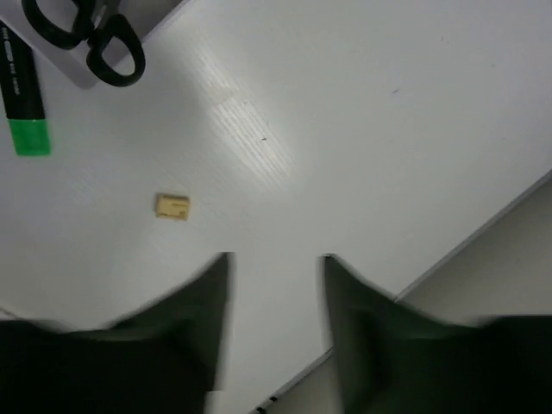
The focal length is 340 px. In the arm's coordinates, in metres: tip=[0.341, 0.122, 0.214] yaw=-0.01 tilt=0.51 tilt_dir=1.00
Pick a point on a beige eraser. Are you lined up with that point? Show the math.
Beige eraser: at (171, 206)
Where the gripper would land: (213, 144)
Offset right in the picture ~ -0.049 m
Offset up in the picture ~ -0.059 m
Picture right, in the arm's axes = (cos(yaw), sin(yaw)) = (cos(-0.01), sin(-0.01)) = (1.000, -0.010)
Picture up, in the arm's axes = (-sin(yaw), cos(yaw)) = (0.010, 1.000)
Move = offset right * picture right + offset up * picture up = -0.049 * (1.000, -0.010) + (-0.059) * (0.010, 1.000) = (-0.050, -0.059) m
Target = tip + move = (0.341, 0.122) + (-0.050, -0.059) = (0.291, 0.063) m
Distance to move = sqrt((-0.050)**2 + (-0.059)**2) = 0.077 m
Lined up (within 0.02 m)? 0.077 >= 0.02, so no
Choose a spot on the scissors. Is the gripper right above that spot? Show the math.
Scissors: at (114, 26)
Where the gripper would land: (213, 144)
Offset right in the picture ~ -0.063 m
Offset up in the picture ~ 0.098 m
Picture right, in the arm's axes = (cos(yaw), sin(yaw)) = (cos(-0.01), sin(-0.01)) = (1.000, -0.010)
Picture up, in the arm's axes = (-sin(yaw), cos(yaw)) = (0.010, 1.000)
Move = offset right * picture right + offset up * picture up = -0.063 * (1.000, -0.010) + 0.098 * (0.010, 1.000) = (-0.062, 0.099) m
Target = tip + move = (0.341, 0.122) + (-0.062, 0.099) = (0.279, 0.221) m
Distance to move = sqrt((-0.062)**2 + 0.099**2) = 0.117 m
Lined up (within 0.02 m)? 0.117 >= 0.02, so no
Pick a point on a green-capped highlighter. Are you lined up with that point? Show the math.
Green-capped highlighter: at (20, 84)
Where the gripper would land: (213, 144)
Offset right in the picture ~ -0.151 m
Offset up in the picture ~ 0.062 m
Picture right, in the arm's axes = (cos(yaw), sin(yaw)) = (cos(-0.01), sin(-0.01)) = (1.000, -0.010)
Picture up, in the arm's axes = (-sin(yaw), cos(yaw)) = (0.010, 1.000)
Move = offset right * picture right + offset up * picture up = -0.151 * (1.000, -0.010) + 0.062 * (0.010, 1.000) = (-0.150, 0.064) m
Target = tip + move = (0.341, 0.122) + (-0.150, 0.064) = (0.191, 0.186) m
Distance to move = sqrt((-0.150)**2 + 0.064**2) = 0.163 m
Lined up (within 0.02 m)? 0.163 >= 0.02, so no
